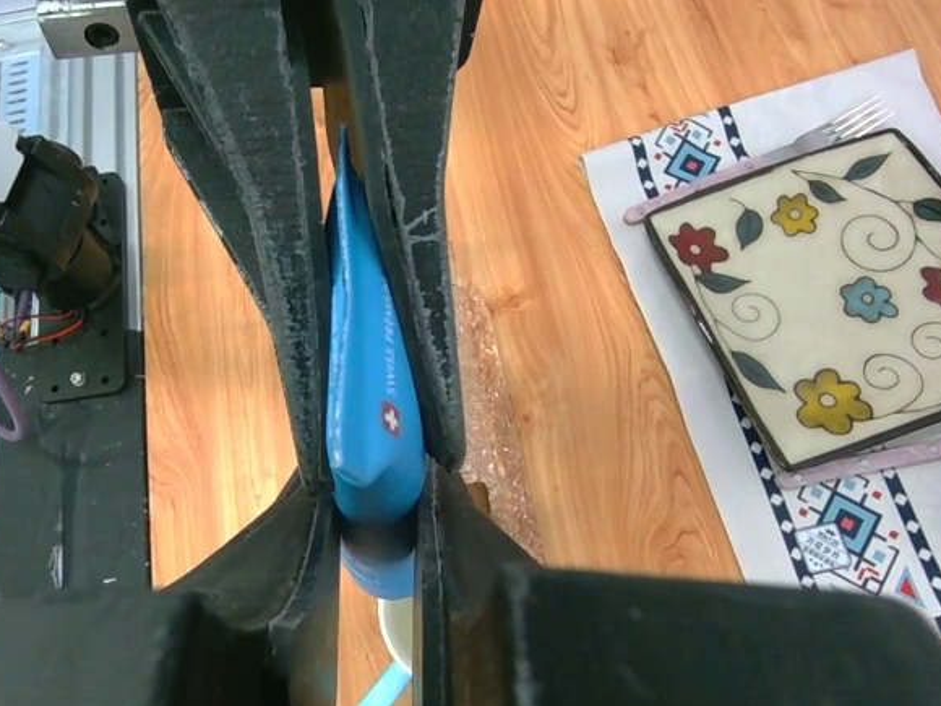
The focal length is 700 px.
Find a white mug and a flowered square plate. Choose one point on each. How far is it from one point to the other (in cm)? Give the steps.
White mug: pixel (383, 705), depth: about 35.9 cm
Flowered square plate: pixel (875, 327), depth: about 48.6 cm
Difference in the image plane: about 40.5 cm
Depth difference = 48.6 - 35.9 = 12.7 cm
Straight-line distance = sqrt(difference in the image plane^2 + depth difference^2) = sqrt(40.5^2 + 12.7^2) = 42.4 cm
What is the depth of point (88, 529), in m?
0.50
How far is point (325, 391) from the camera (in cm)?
10.2
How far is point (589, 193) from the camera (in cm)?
55.6
